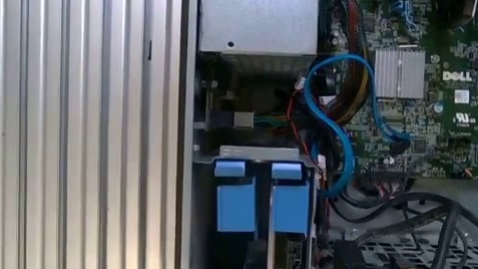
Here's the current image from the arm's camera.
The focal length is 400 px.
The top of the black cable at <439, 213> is 0.019m above the work surface.
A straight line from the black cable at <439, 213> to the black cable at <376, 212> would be 0.058m long.
